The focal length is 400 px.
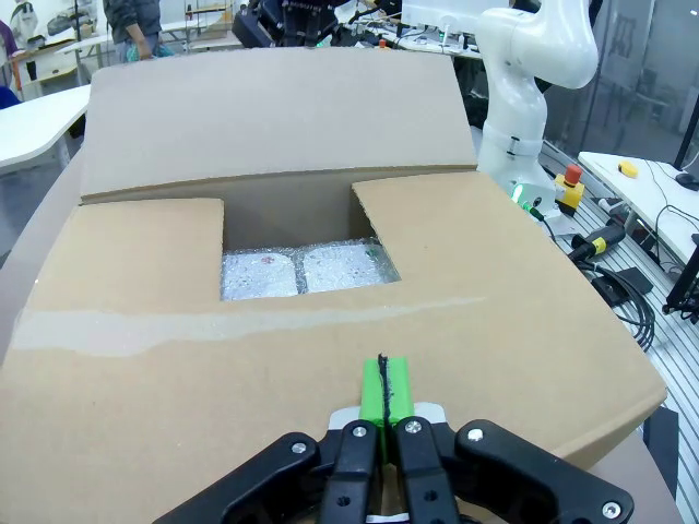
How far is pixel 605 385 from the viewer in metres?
0.165

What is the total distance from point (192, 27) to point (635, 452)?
3276 mm

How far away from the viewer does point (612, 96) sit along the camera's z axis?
242.6 centimetres

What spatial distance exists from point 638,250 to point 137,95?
0.912 metres

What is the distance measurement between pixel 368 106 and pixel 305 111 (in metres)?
0.055

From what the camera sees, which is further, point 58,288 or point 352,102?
point 352,102

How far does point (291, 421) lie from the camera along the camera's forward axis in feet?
0.481

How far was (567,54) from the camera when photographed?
1.528 feet

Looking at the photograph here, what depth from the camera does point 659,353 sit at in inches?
19.19

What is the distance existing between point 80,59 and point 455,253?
356.8 cm

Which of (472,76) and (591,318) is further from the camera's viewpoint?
(472,76)

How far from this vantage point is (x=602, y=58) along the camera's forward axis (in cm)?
239.1

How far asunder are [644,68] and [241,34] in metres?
3.055

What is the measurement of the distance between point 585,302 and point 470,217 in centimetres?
10.3

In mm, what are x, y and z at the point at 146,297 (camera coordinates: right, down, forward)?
(-108, 17, 193)

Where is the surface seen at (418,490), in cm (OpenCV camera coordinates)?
(1.6, 5.0, 7.8)

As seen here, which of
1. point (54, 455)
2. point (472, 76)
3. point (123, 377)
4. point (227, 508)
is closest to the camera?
point (227, 508)

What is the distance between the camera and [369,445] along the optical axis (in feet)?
0.321

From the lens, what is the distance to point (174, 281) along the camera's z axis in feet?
0.672

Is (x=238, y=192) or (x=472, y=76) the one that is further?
(x=472, y=76)

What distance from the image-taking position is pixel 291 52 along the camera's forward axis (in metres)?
0.307

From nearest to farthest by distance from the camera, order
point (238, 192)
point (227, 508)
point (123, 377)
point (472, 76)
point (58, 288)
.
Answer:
1. point (227, 508)
2. point (123, 377)
3. point (58, 288)
4. point (238, 192)
5. point (472, 76)

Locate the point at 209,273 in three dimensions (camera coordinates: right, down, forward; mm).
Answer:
(-78, 4, 213)
